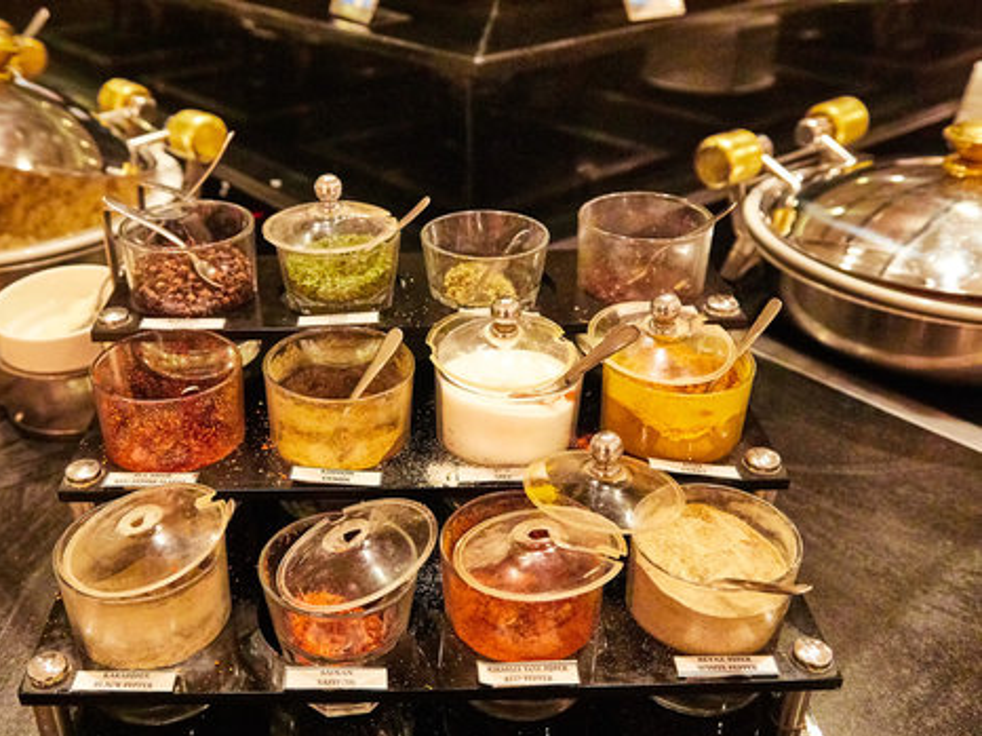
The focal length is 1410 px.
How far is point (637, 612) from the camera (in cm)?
81.7
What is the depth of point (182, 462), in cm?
86.2
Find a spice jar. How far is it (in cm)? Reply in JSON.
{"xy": [525, 576], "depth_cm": 78.4}
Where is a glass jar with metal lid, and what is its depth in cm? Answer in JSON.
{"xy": [502, 384], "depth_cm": 82.9}
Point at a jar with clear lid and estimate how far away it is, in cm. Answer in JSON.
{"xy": [673, 382], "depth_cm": 83.5}
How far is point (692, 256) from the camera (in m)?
0.921
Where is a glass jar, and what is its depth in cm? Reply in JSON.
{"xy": [146, 576], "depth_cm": 80.2}
